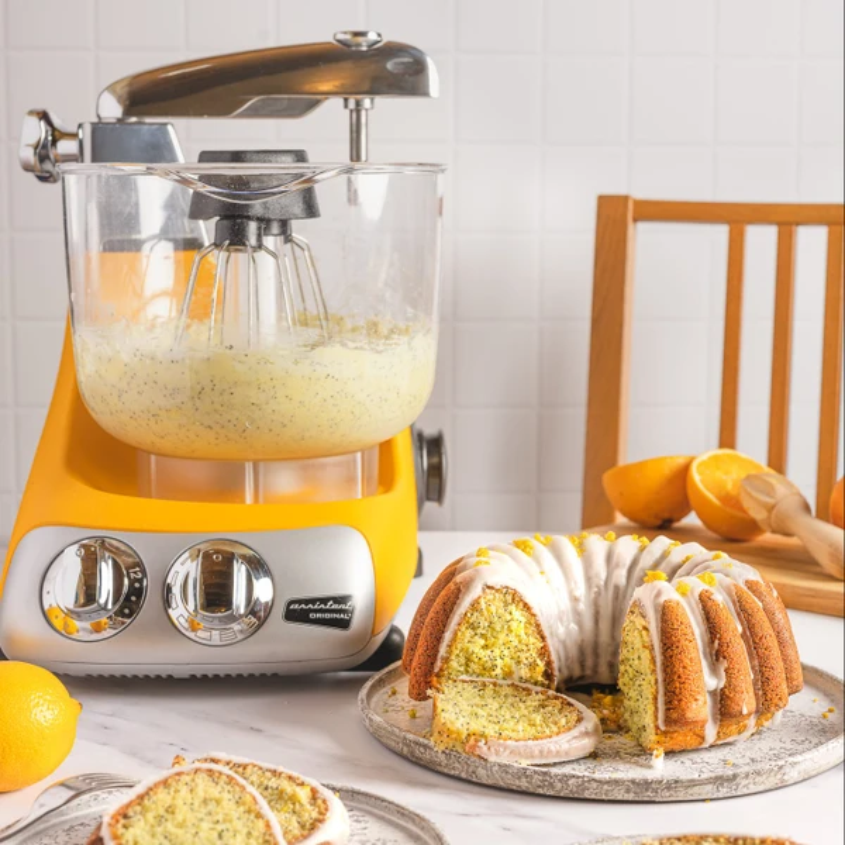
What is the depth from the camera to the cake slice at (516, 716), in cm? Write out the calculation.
Edges: (432, 713), (601, 734)
Physical size across the view ≈ 9.6 cm
Size in pixels = √((601 − 432)² + (734 − 713)²) = 170 px
Focal length ≈ 2340 px
Distance from the camera = focal length × physical size / size in pixels = 2340 × 9.6 / 170 = 132.1 cm
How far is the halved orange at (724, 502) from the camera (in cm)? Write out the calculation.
Edges: (727, 448), (727, 539)
Physical size across the view ≈ 7.1 cm
Size in pixels = 539 − 448 = 91 px
Distance from the camera = focal length × physical size / size in pixels = 2340 × 7.1 / 91 = 182.6 cm
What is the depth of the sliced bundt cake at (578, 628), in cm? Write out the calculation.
Edges: (414, 612), (802, 680)
Physical size across the view ≈ 23.0 cm
Size in pixels = √((802 − 414)² + (680 − 612)²) = 394 px
Distance from the camera = focal length × physical size / size in pixels = 2340 × 23.0 / 394 = 136.6 cm
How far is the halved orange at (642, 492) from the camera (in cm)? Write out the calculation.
Edges: (604, 492), (687, 492)
Physical size across the view ≈ 6.4 cm
Size in pixels = 687 − 604 = 83 px
Distance from the camera = focal length × physical size / size in pixels = 2340 × 6.4 / 83 = 180.4 cm
